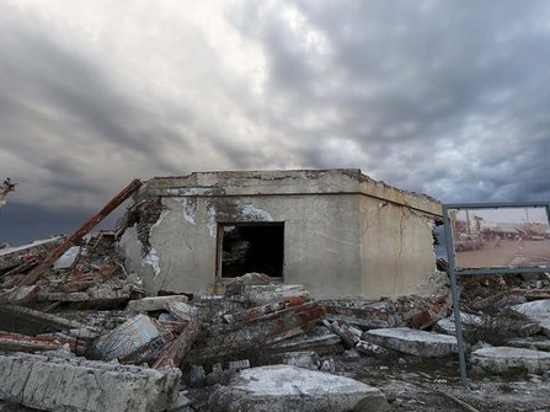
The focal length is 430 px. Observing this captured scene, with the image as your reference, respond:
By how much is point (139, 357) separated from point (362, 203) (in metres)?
5.09

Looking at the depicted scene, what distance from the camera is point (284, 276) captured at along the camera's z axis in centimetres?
845

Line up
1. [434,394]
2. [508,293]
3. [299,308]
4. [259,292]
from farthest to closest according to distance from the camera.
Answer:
[508,293] > [259,292] > [299,308] > [434,394]

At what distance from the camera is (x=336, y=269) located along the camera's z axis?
823 centimetres

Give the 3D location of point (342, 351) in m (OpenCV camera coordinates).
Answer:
(0.88, 1.87, 5.51)

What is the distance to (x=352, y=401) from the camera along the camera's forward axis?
10.8 ft

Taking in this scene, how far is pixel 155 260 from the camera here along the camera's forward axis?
9086mm

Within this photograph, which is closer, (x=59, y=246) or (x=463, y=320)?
(x=463, y=320)

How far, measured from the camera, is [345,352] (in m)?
5.43

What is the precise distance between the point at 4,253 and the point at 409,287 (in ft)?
28.6

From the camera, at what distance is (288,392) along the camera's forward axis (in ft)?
11.0

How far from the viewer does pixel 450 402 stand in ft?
11.6

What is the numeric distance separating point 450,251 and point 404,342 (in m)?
1.42

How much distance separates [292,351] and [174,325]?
1574 mm

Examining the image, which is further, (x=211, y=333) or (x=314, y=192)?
(x=314, y=192)

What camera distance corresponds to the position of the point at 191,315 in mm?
6360

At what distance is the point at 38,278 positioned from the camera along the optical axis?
29.5 ft

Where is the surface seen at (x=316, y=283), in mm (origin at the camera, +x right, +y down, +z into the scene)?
(819, 1493, 8274)

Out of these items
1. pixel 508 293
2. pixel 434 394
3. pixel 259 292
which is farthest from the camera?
pixel 508 293

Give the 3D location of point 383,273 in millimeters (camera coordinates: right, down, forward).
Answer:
(2195, 1372, 8542)

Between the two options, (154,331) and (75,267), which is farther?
(75,267)

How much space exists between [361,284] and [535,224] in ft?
12.9

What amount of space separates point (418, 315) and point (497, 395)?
111 inches
